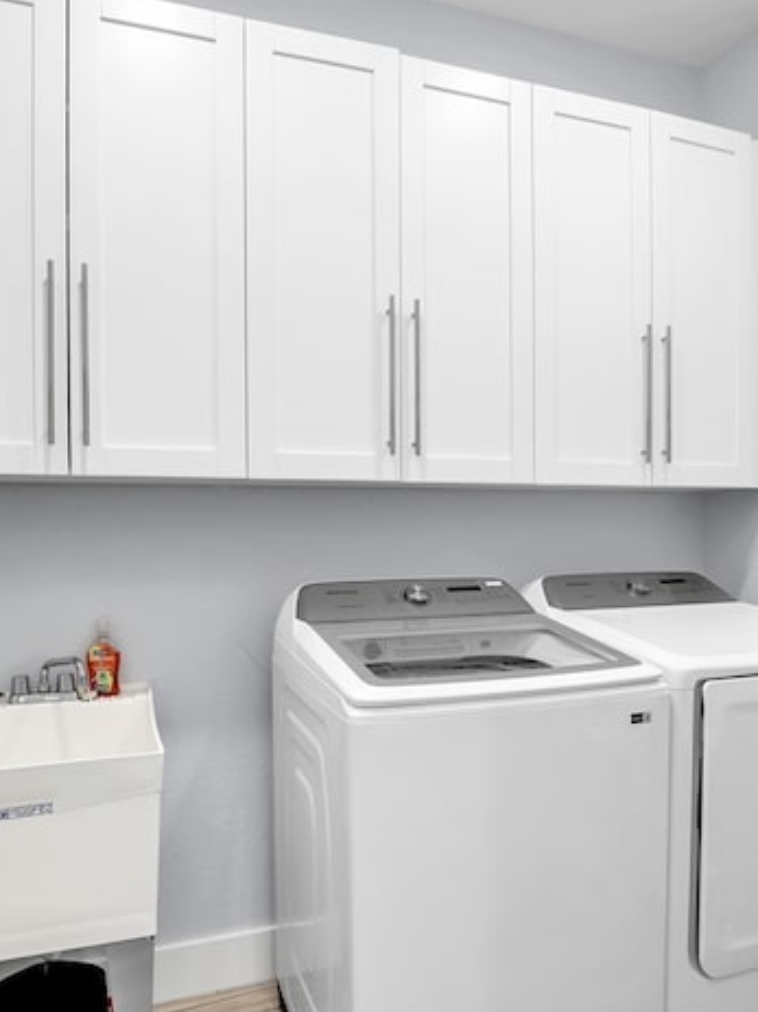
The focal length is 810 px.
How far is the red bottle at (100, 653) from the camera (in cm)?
195.6
